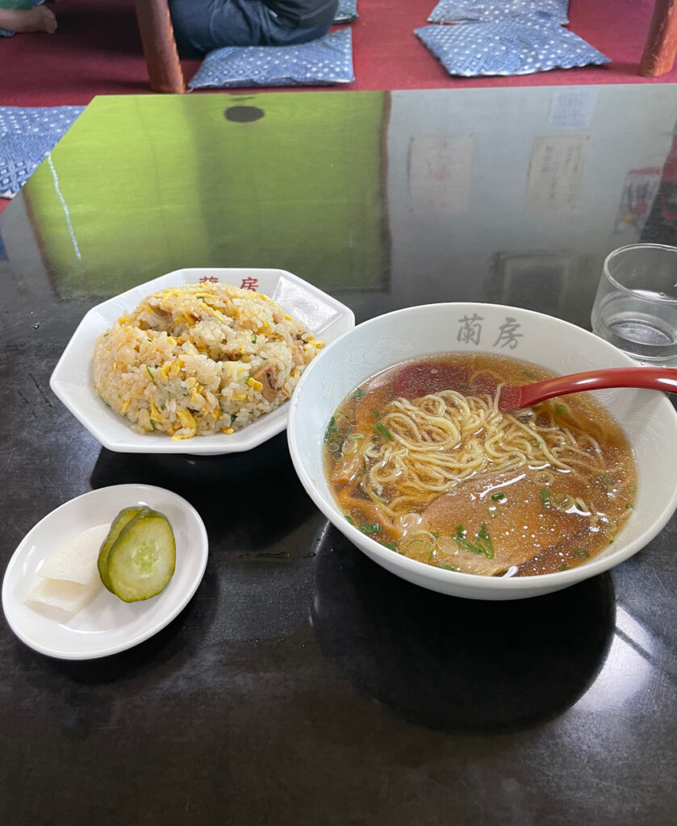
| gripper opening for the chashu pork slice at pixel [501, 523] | 5 centimetres |
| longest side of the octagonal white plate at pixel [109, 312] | 18 centimetres |
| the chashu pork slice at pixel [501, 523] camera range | 47 centimetres |
